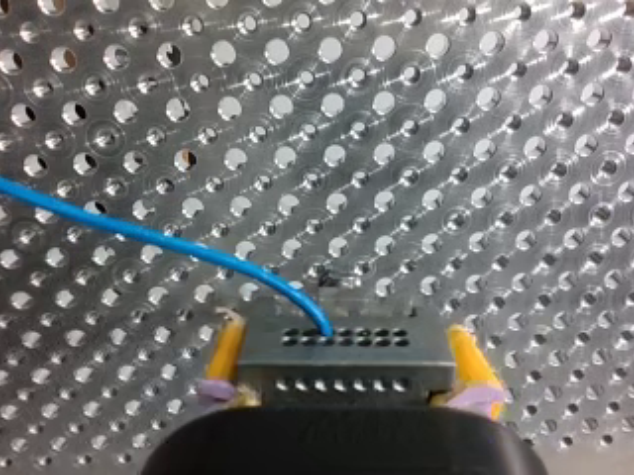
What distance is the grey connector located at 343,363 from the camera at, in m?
Approximately 0.109 metres
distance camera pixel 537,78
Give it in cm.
Approximately 22.8 centimetres
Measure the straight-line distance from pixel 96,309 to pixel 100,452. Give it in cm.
Approximately 8.1 centimetres
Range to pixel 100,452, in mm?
Approximately 299 millimetres
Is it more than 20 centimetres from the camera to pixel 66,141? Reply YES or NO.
YES
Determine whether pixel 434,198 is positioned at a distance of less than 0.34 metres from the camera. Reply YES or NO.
YES
